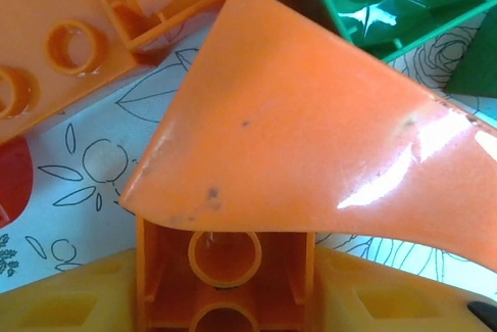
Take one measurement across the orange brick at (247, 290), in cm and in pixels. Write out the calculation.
Actual size ≈ 3.2 cm
Endpoints: (137, 290), (311, 290)
Apparent size = 311 - 137 = 174 px
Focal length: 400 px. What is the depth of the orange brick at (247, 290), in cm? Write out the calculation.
Depth = focal length × actual size / apparent size = 400 × 3.2 / 174 = 7.4 cm
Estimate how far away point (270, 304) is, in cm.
7.7
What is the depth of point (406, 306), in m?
0.070
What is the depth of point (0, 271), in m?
0.096
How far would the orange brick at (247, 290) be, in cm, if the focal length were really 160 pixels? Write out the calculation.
Depth = focal length × actual size / apparent size = 160 × 3.2 / 174 = 2.9 cm
